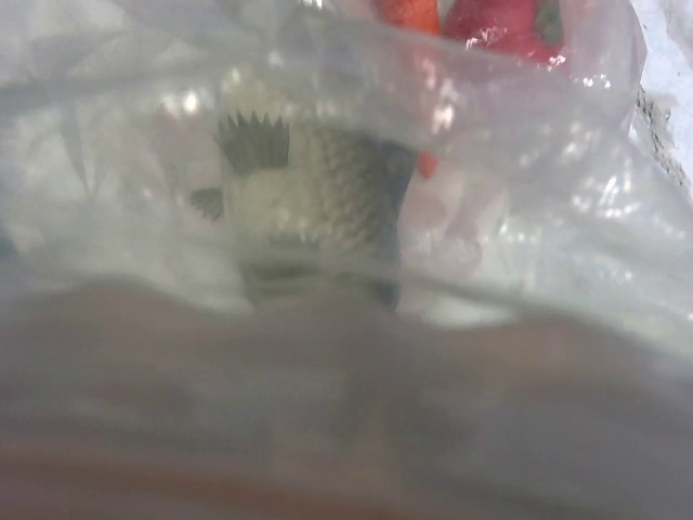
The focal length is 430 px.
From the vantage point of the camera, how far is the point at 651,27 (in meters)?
0.280

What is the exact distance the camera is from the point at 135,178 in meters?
0.189

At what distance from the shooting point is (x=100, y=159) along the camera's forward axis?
0.186 metres

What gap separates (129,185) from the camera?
18.8cm

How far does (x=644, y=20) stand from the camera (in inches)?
10.95

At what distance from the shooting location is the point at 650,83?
11.27 inches

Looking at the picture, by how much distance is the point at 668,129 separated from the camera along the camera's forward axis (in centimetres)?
29.5

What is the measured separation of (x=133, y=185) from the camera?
0.188 m
